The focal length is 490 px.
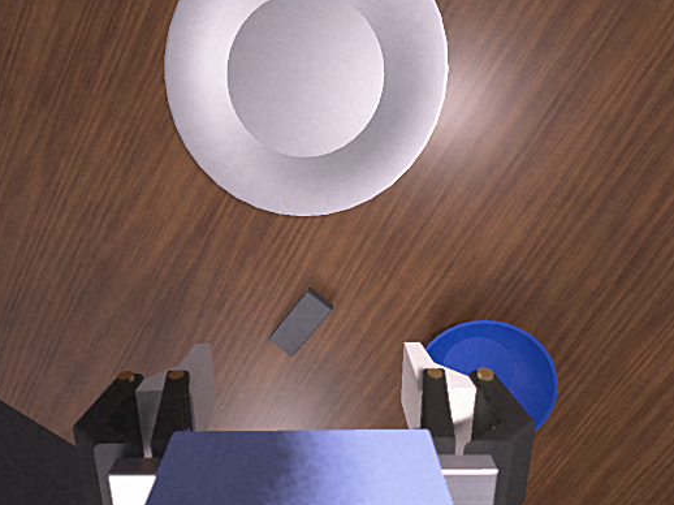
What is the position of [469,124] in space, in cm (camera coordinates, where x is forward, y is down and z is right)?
(42.9, -11.2, 11.5)

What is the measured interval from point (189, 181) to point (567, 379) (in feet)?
1.331

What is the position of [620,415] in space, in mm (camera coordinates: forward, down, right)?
(475, 153, 265)

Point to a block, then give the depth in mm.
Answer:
[301,322], 473 mm

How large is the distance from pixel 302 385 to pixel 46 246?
0.304 m

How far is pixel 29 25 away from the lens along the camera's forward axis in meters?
0.451

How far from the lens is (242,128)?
447 mm

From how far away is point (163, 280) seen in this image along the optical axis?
0.496 metres

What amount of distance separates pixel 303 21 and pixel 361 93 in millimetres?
79

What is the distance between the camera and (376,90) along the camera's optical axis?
42.7 centimetres

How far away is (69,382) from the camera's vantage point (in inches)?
21.16

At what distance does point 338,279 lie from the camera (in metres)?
0.475

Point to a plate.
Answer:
[306,67]

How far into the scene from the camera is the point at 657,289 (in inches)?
17.50

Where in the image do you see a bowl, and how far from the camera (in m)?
(504, 358), 0.471 m

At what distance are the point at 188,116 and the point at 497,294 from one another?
1.077 feet

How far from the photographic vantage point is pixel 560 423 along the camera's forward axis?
48.4 centimetres

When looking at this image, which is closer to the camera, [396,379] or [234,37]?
[234,37]

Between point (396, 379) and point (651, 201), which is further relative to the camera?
point (396, 379)
